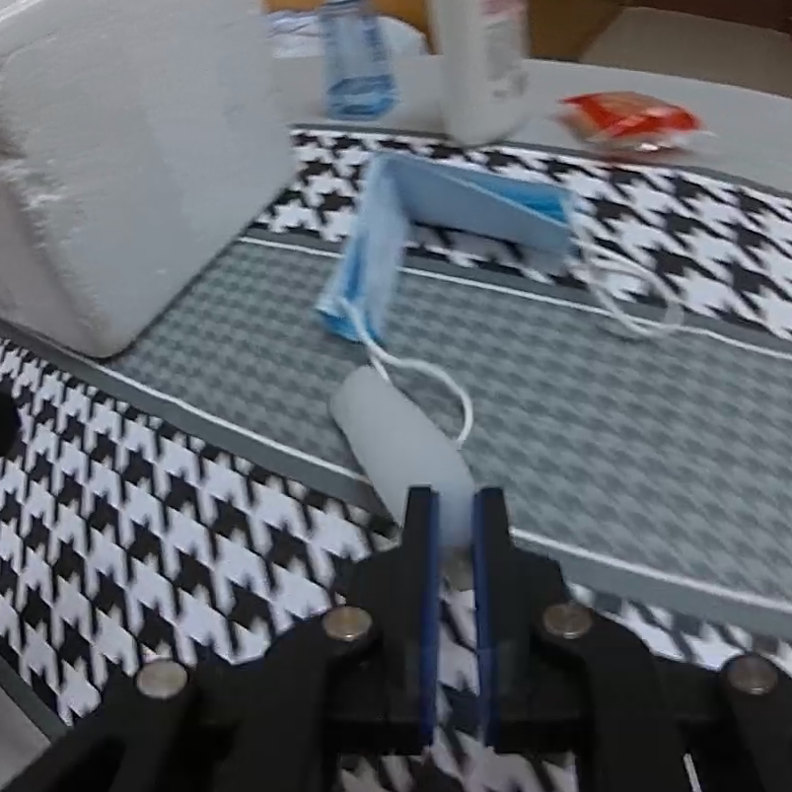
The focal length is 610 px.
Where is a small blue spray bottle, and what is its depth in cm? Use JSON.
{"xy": [353, 47], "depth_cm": 37.2}
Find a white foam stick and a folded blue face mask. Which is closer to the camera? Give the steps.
White foam stick: pixel (397, 437), depth: about 15.7 cm
Folded blue face mask: pixel (472, 198), depth: about 25.7 cm
Depths: 15.7 < 25.7
Answer: white foam stick
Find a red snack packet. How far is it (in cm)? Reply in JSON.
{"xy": [625, 121], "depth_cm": 31.5}
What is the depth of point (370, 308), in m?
0.243
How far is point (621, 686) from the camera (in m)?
0.064
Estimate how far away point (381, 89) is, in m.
0.397
